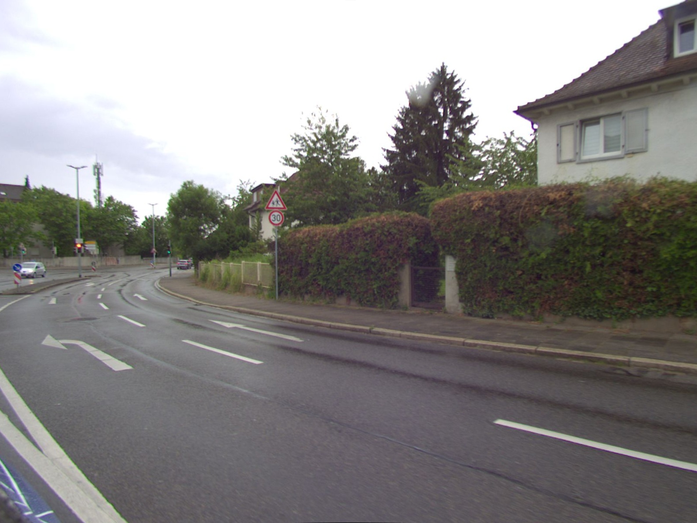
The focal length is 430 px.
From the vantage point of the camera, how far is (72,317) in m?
13.8

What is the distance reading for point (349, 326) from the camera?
10.3 meters

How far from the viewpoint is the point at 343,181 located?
61.5ft

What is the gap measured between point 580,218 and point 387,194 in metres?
13.8

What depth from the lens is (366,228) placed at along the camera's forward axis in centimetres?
1249

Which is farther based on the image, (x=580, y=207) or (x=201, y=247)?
(x=201, y=247)

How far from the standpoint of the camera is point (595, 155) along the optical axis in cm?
1410

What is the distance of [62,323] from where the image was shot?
39.7 feet

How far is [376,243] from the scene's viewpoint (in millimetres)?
12376

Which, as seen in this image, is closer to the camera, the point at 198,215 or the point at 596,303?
the point at 596,303

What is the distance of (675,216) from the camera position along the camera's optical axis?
7193 millimetres

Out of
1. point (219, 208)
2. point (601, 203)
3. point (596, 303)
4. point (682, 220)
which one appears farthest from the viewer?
point (219, 208)

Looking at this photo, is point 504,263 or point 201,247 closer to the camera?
point 504,263

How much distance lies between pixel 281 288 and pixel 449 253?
26.9 ft

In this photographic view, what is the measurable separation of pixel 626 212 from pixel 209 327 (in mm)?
9467

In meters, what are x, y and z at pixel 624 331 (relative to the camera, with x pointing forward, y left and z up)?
(8.02, -5.11, -1.26)

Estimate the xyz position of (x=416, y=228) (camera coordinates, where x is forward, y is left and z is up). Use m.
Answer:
(11.80, -1.84, 0.88)

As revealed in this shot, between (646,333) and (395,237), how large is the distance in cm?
611

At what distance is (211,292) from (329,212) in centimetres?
841

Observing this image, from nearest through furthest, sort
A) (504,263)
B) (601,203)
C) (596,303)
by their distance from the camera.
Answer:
(601,203) → (596,303) → (504,263)

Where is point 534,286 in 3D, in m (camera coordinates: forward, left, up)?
(9.24, -3.97, -0.53)

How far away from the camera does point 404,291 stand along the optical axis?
12.1m

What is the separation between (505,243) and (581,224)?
2.56m
